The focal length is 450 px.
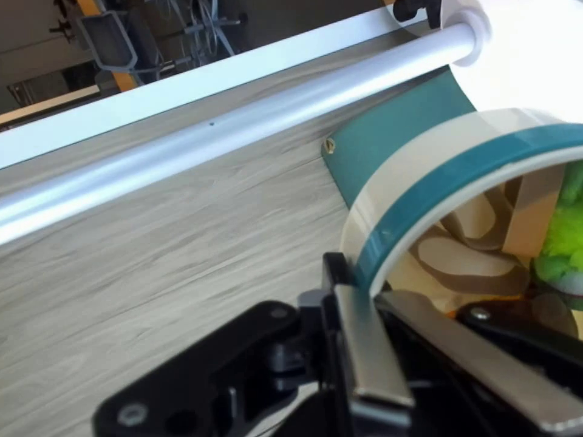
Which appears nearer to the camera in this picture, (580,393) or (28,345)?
(580,393)

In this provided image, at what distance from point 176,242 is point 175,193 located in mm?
158

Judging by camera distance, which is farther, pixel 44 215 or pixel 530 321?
pixel 44 215

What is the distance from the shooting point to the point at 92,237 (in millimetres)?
1300

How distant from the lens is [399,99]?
1.402m

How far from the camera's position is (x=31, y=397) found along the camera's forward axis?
1.190 metres

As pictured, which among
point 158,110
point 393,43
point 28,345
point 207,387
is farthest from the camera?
point 393,43

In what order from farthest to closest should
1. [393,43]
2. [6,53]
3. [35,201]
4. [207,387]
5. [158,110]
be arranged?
[6,53]
[393,43]
[158,110]
[35,201]
[207,387]

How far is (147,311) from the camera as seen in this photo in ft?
4.300

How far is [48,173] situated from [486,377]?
4.718 ft

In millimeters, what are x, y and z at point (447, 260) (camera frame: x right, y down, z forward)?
(67, 18, 196)

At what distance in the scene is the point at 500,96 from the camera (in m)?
0.346

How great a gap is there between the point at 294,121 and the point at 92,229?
1.170m

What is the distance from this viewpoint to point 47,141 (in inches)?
51.45

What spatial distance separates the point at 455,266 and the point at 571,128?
0.081 m

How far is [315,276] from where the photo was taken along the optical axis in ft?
4.854

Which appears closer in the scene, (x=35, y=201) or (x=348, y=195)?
(x=35, y=201)

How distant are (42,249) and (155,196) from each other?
0.357m

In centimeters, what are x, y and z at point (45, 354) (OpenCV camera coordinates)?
(-69.2, 38.3, 121.6)

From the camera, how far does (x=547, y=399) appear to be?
0.268 feet

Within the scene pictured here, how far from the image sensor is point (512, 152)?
0.125 metres

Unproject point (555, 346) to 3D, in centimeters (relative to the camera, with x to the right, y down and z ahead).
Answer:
(6.5, 3.2, 11.3)

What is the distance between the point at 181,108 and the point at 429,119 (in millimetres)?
783
